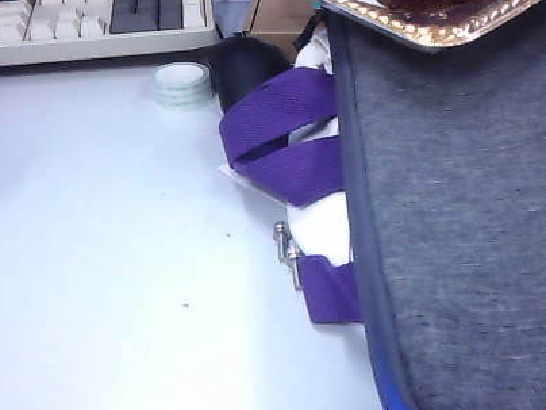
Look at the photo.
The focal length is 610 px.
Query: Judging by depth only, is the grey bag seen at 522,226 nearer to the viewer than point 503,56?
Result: Yes
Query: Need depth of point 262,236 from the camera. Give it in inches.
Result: 13.6 in
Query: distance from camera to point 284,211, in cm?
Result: 36.4 cm
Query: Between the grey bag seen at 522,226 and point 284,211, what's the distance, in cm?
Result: 15.3 cm
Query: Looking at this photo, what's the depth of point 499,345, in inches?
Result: 7.6 in
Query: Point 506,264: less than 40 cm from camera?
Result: Yes
